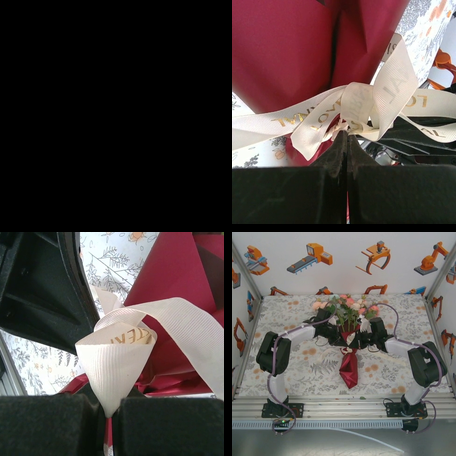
Question: how far away is the paper at pixel column 286, row 46 from the point at column 429, row 61
(Unit: cm) Digits only.
Answer: 55.1

Question: Work out how far the paper at pixel column 286, row 46 is from the camera's viewpoint. (Unit: cm) Digits only.
Answer: 10.8

Question: does the ribbon at pixel column 361, row 105 sit closer to the lens than the point at column 405, row 35 does
Answer: yes

Question: What's the depth to the point at column 234, row 33? (Unit: cm) Digits only.
Answer: 8.6

Question: Report the depth value at the point at column 349, row 74. (Unit: cm) Digits only.
Answer: 14.3

Question: In three-dimensional space, how far apart are the ribbon at pixel column 361, row 105 and the point at column 388, row 75? (Unit: cm) Digits only.
Answer: 2.9

Question: How far is the point at column 392, row 88 from where the picture was taken? (Unit: cm) Digits only.
Answer: 12.5

